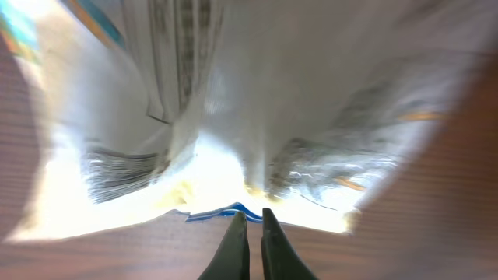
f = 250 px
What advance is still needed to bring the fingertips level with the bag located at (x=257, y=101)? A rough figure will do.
3 cm or so.
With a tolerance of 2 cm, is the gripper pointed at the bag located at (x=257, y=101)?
No.
